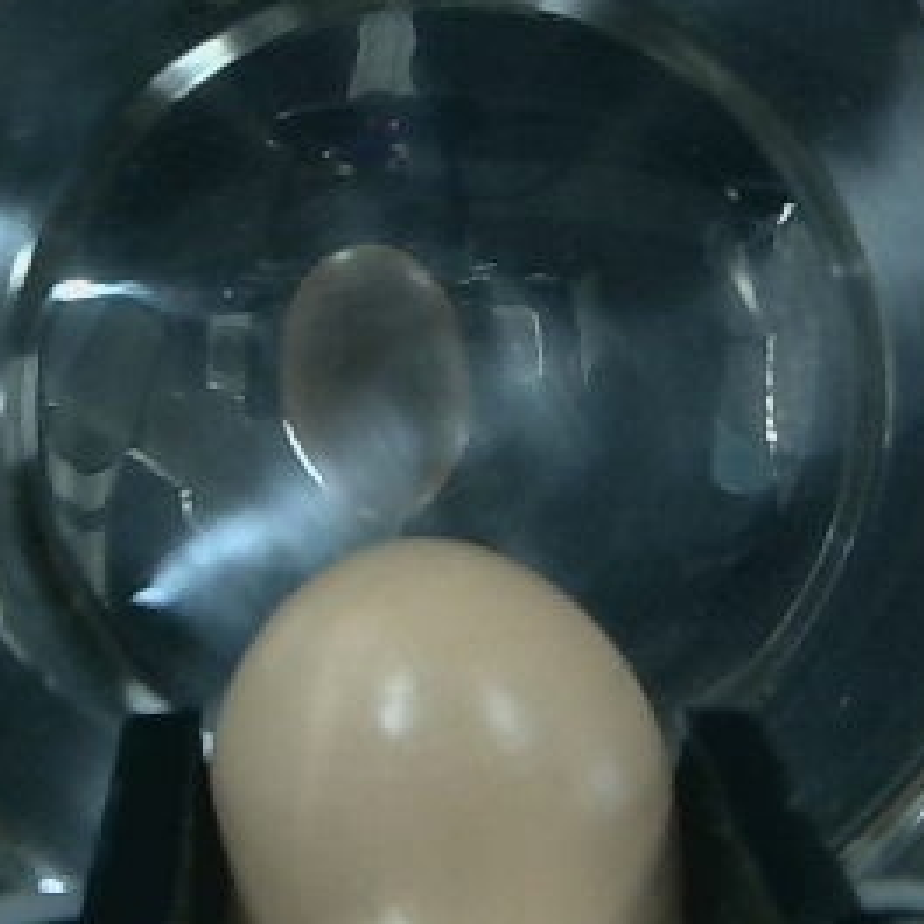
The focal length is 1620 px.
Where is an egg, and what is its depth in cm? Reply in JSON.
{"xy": [446, 775], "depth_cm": 12.9}
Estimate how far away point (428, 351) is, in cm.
24.0
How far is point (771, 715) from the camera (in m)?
0.23
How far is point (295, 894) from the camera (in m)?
0.13
